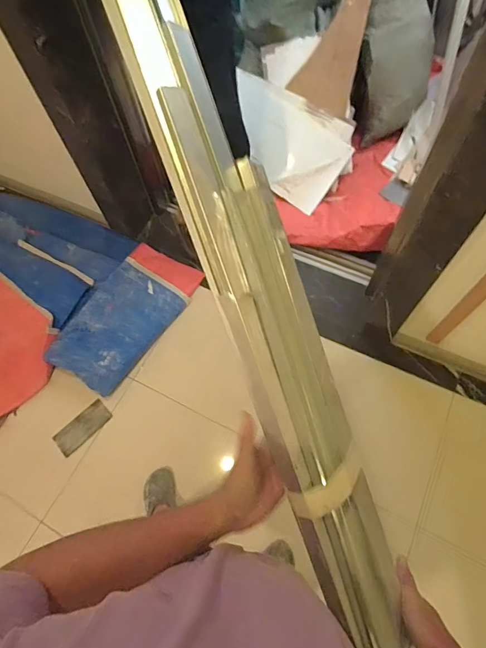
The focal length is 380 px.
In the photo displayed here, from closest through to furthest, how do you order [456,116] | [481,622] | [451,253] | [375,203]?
[456,116]
[451,253]
[481,622]
[375,203]

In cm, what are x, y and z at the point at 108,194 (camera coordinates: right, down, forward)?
(-62.4, -60.0, 175.1)

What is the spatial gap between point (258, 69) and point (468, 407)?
1882 millimetres

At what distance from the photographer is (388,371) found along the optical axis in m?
1.665

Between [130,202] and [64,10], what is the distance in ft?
2.425

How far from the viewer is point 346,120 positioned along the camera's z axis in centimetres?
182.2

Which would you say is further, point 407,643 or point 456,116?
point 456,116

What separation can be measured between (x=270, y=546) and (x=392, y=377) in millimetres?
848

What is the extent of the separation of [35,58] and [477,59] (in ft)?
4.257

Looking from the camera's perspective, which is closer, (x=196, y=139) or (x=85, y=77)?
(x=196, y=139)

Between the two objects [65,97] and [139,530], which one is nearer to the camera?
[139,530]

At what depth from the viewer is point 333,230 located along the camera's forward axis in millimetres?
1988

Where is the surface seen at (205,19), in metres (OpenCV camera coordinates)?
(-0.114, -0.936, 1.159)

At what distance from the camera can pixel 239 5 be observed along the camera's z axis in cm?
184.2

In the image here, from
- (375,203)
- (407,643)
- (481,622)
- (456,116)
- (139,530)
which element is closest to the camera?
(139,530)

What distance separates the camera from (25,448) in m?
1.501

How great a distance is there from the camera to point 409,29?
5.743 ft

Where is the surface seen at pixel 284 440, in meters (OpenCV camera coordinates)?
(0.051, 0.143, 0.462)

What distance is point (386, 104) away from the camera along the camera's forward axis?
198.4cm

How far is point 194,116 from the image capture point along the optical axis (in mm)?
455

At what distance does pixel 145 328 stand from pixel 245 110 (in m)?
1.210

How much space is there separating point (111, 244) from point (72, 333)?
50.7 centimetres

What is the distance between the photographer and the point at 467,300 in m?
1.189
